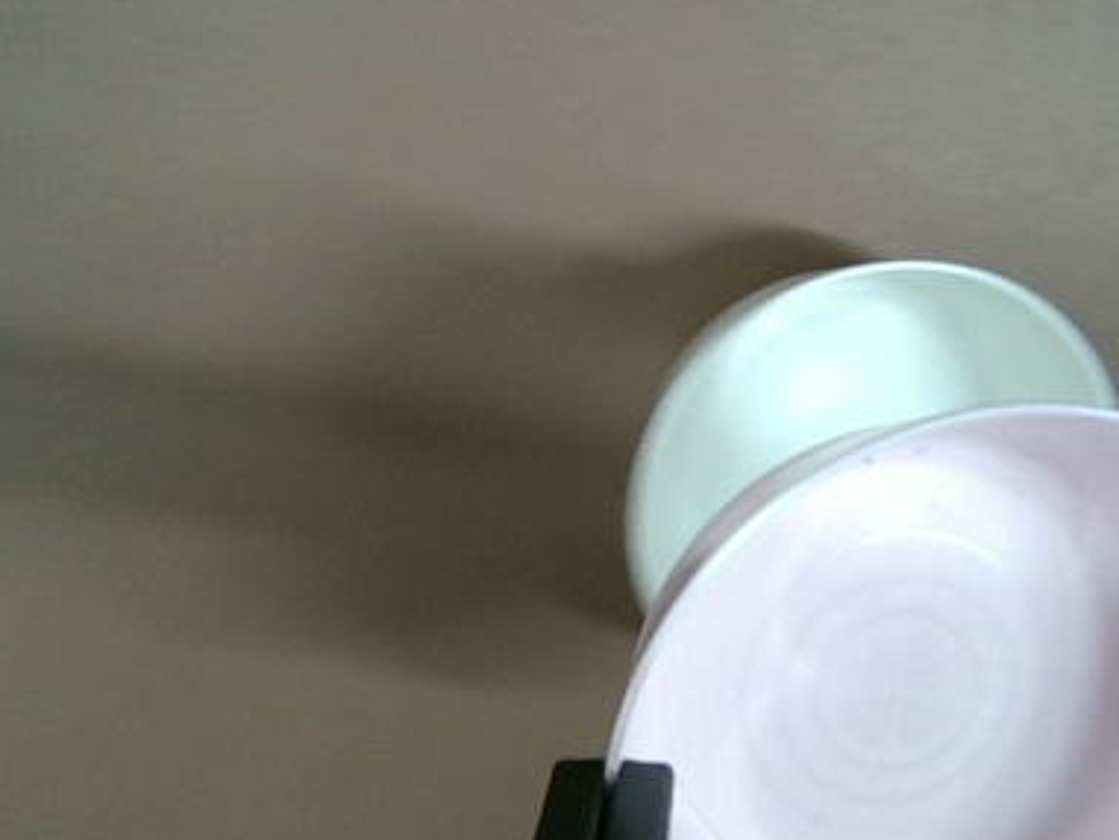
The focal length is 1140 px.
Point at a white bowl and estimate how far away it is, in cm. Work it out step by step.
Location: (870, 345)
Edge pixels: (628, 482), (1045, 299)
Span in pixels = sqrt((1045 - 628)^2 + (482 - 299)^2) = 455 px
Physical span ≈ 11.2 cm
Depth = focal length * physical span / span in pixels = 1140 * 11.2 / 455 = 28.1 cm
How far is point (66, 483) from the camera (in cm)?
27.2
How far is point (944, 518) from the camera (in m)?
0.188
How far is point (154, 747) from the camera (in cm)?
29.9
